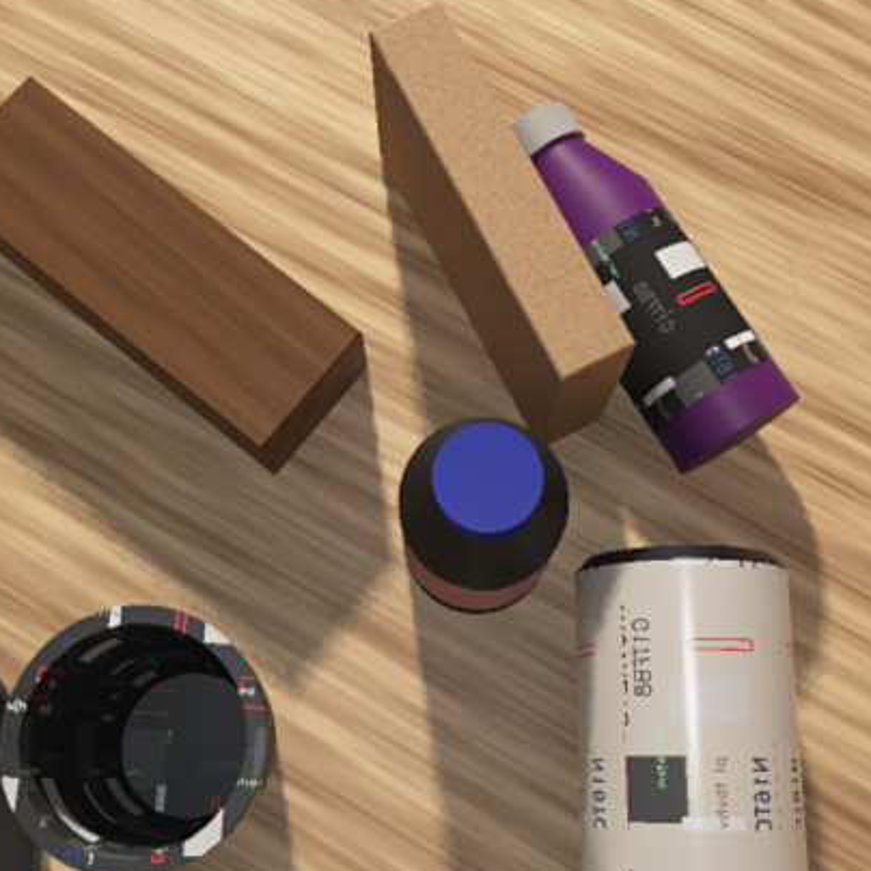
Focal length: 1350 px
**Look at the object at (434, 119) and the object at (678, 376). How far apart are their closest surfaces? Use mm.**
3 mm

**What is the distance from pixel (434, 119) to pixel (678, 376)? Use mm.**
113 mm

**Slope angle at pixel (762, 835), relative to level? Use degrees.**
26°

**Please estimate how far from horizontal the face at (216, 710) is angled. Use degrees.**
0°

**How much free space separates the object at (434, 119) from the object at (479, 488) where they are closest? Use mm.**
14 mm

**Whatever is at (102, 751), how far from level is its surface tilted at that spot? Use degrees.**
84°

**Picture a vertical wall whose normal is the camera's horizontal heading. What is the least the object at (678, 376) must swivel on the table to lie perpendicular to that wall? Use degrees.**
31°

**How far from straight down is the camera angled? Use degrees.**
14°

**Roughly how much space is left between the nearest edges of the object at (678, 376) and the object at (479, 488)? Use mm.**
42 mm

